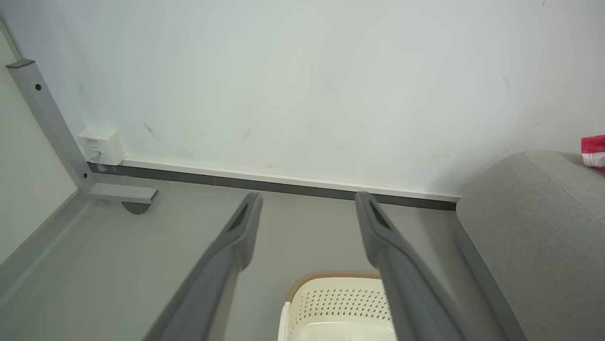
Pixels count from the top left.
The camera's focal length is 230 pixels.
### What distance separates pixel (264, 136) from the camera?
66.2 centimetres.

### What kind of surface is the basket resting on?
A plain grey floor

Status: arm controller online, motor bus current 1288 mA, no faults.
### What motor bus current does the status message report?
The motor bus current is reported as 1288 mA.

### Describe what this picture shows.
Two gripper fingers reach over a pale basket with small holes, with a white wall behind and a rounded grey upholstered piece on the right.

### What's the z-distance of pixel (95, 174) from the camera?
71.7 centimetres.

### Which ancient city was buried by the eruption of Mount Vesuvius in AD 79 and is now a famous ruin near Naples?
Pompeii

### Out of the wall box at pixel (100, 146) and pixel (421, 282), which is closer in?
Pixel (421, 282).

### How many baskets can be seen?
There is one basket.

